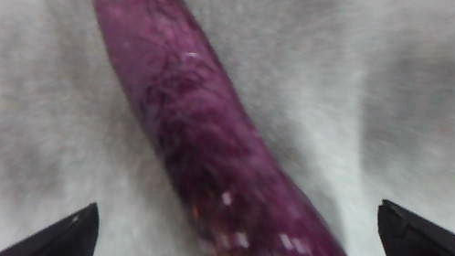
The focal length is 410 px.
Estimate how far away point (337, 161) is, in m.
0.158
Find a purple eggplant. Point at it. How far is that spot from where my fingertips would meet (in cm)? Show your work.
Where the fingertips would meet: pixel (239, 216), depth ≈ 13.3 cm
Purple eggplant: pixel (214, 140), depth ≈ 12.3 cm
Ahead = object depth - fingertip depth = 12.3 - 13.3 = -1.0 cm
Right of the fingertips ≈ -0.8 cm
Down from the fingertips ≈ -2.4 cm
Total distance = √(ahead² + right² + down²) = √((-1.0)² + (-0.8)² + (-2.4)²) = 2.7 cm
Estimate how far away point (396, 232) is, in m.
0.122
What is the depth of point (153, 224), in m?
0.156
